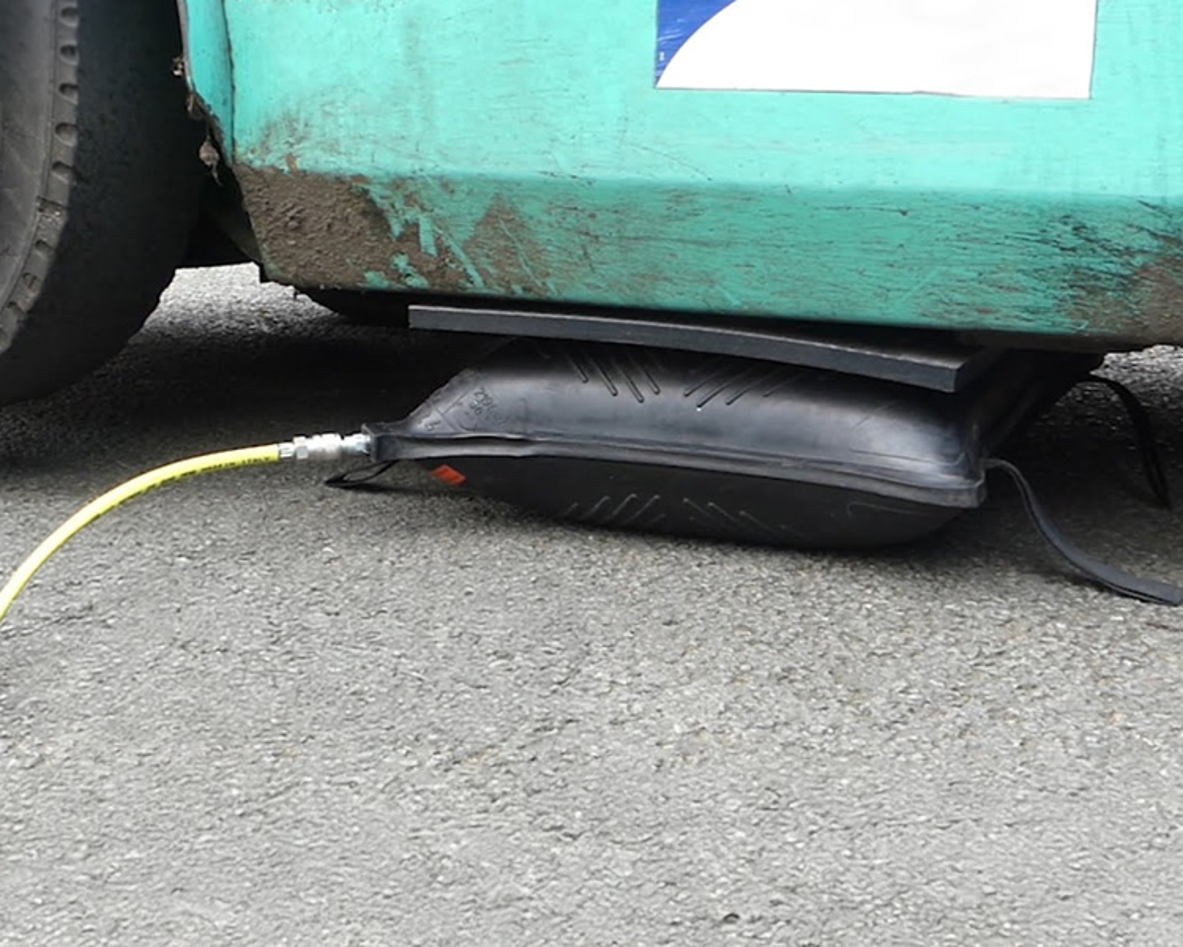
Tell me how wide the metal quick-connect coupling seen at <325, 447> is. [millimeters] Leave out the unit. 23
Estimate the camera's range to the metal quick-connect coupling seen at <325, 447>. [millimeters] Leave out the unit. 1997
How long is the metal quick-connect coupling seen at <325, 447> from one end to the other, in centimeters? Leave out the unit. 8.0
